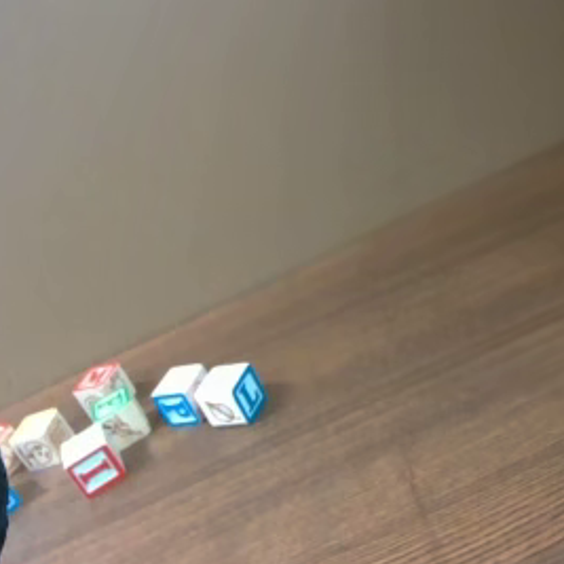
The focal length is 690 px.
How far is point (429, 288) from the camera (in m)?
0.518
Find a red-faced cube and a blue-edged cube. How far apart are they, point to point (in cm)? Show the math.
Red-faced cube: pixel (94, 461), depth ~ 44.7 cm
Blue-edged cube: pixel (172, 396), depth ~ 47.4 cm
Offset in the image plane ~ 5.8 cm
Depth offset = 47.4 - 44.7 = 2.7 cm
Straight-line distance = sqrt(offset in the image plane**2 + depth offset**2) = sqrt(5.8**2 + 2.7**2) = 6.4 cm
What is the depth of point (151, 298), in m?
0.628
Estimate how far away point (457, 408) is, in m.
0.390
